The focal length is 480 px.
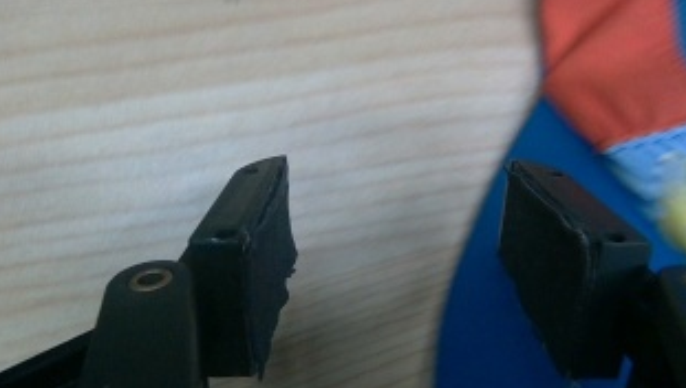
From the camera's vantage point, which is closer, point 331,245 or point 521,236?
point 521,236

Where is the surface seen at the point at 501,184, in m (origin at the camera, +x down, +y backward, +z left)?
(-0.003, -0.131, -0.044)

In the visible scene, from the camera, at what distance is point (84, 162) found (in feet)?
0.422

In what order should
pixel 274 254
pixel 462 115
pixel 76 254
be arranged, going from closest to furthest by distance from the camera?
pixel 274 254
pixel 76 254
pixel 462 115

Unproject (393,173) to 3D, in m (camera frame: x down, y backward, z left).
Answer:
(-0.006, -0.132, -0.014)

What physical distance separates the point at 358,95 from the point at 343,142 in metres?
0.016

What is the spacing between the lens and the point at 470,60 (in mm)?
147

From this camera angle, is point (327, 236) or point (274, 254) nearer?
point (274, 254)

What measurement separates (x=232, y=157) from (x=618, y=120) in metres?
0.099

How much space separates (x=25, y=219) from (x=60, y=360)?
0.070 m

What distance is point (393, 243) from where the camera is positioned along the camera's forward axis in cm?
12.4

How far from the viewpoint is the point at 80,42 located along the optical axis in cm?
14.3

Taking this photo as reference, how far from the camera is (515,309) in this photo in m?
0.114

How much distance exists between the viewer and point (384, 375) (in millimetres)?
113

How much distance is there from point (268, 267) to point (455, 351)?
5.4 centimetres

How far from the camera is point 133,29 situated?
0.476 feet

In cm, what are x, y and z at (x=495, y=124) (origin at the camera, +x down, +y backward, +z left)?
(-2.0, -13.9, -4.5)

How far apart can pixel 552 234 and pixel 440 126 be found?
0.064 m

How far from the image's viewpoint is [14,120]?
132 millimetres

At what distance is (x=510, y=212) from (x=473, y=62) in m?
0.068

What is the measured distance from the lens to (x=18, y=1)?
0.483ft

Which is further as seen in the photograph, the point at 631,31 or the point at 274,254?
the point at 631,31

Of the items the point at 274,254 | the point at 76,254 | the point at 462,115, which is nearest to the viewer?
the point at 274,254
